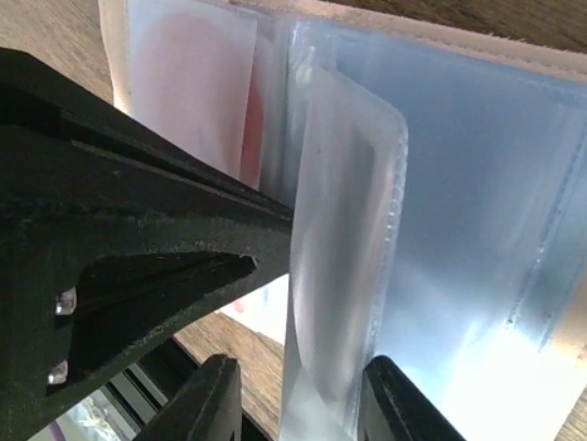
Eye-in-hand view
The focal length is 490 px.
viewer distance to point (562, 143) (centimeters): 9
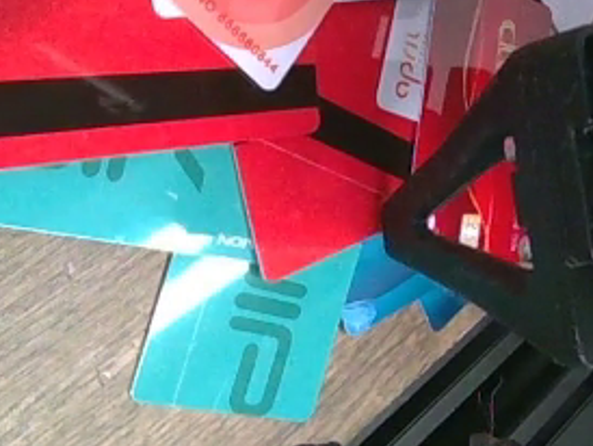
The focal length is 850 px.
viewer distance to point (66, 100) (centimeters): 18
